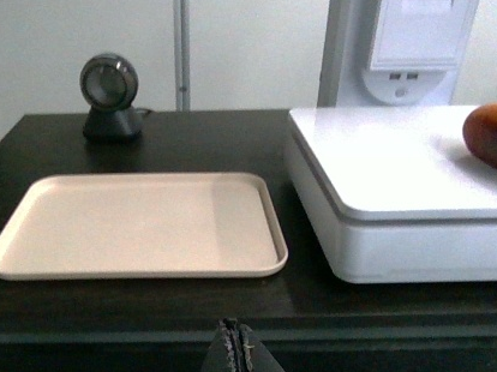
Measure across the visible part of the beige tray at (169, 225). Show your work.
Real size ≈ 30.0 cm
Edge pixels: (4, 227), (277, 224)
Apparent size = √((277 - 4)² + (227 - 224)²) = 273 px
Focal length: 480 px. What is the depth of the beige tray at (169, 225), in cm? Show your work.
Distance = focal length × real size / apparent size = 480 × 30.0 / 273 = 52.7 cm
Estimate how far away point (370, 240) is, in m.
0.40
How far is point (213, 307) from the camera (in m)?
0.43
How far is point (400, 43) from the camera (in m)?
0.62
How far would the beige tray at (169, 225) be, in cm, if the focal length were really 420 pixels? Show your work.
Distance = focal length × real size / apparent size = 420 × 30.0 / 273 = 46.2 cm
